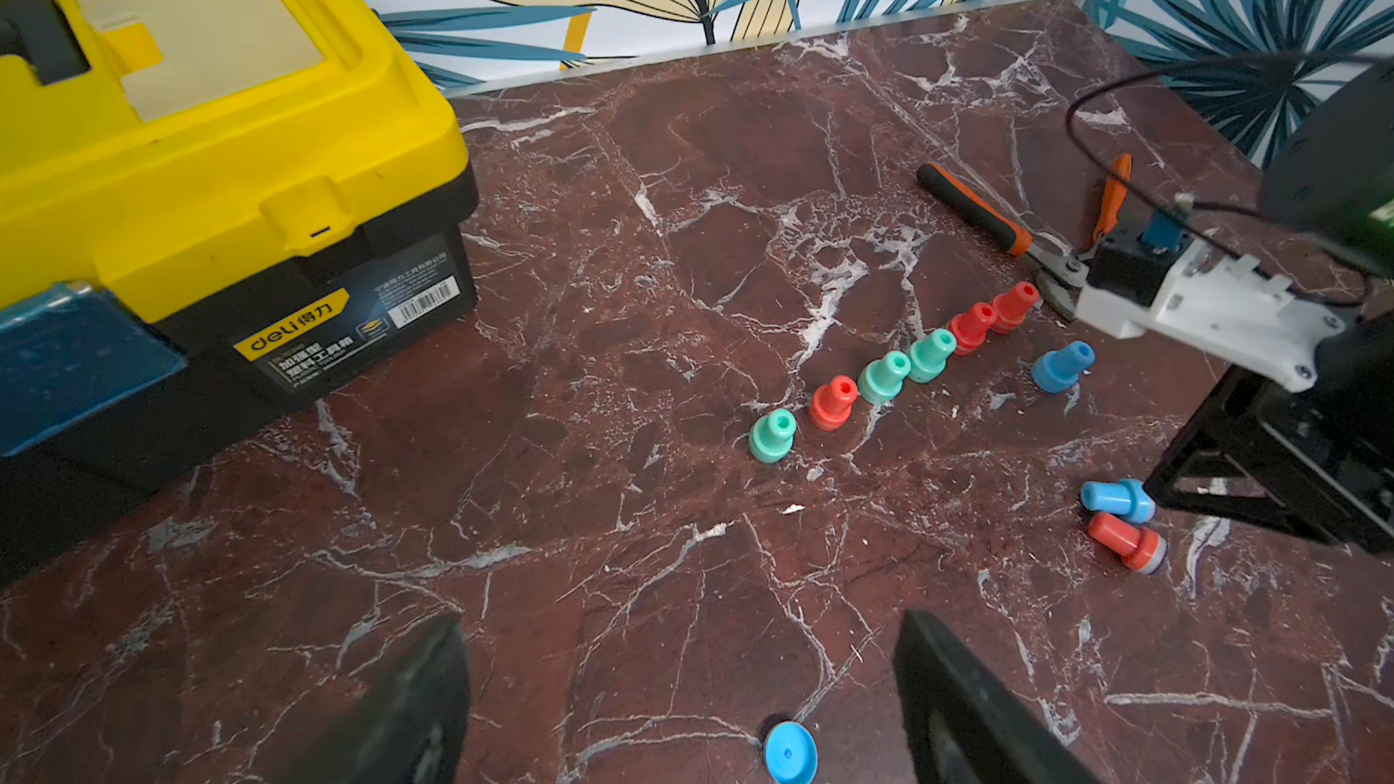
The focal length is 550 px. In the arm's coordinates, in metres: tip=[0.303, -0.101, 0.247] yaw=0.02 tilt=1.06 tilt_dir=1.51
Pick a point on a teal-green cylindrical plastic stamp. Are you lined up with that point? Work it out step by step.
Teal-green cylindrical plastic stamp: pixel (884, 375)
Where the gripper would land if it went straight down: (618, 686)
Error right in the picture: about 0.164 m
Error up in the picture: about 0.166 m
Picture right, in the arm's axes = (cos(yaw), sin(yaw)) = (cos(0.02), sin(0.02)) = (1.000, 0.020)
Picture up, in the arm's axes = (-sin(yaw), cos(yaw)) = (-0.020, 1.000)
Move = error right * picture right + error up * picture up = 0.164 * (1.000, 0.020) + 0.166 * (-0.020, 1.000) = (0.161, 0.169) m
New position = tip + move = (0.303, -0.101) + (0.161, 0.169) = (0.464, 0.068) m
Length of the move = sqrt(0.161^2 + 0.169^2) = 0.233 m
Lined up (within 0.02 m)? 0.233 >= 0.02, so no
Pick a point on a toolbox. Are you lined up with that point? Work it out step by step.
Toolbox: pixel (189, 190)
Where the gripper would land if it went straight down: (618, 686)
Error right in the picture: about -0.179 m
Error up in the picture: about 0.145 m
Picture right, in the arm's axes = (cos(yaw), sin(yaw)) = (cos(0.02), sin(0.02)) = (1.000, 0.020)
Picture up, in the arm's axes = (-sin(yaw), cos(yaw)) = (-0.020, 1.000)
Move = error right * picture right + error up * picture up = -0.179 * (1.000, 0.020) + 0.145 * (-0.020, 1.000) = (-0.182, 0.141) m
New position = tip + move = (0.303, -0.101) + (-0.182, 0.141) = (0.121, 0.040) m
Length of the move = sqrt((-0.182)^2 + 0.141^2) = 0.230 m
Lined up (within 0.02 m)? 0.230 >= 0.02, so no
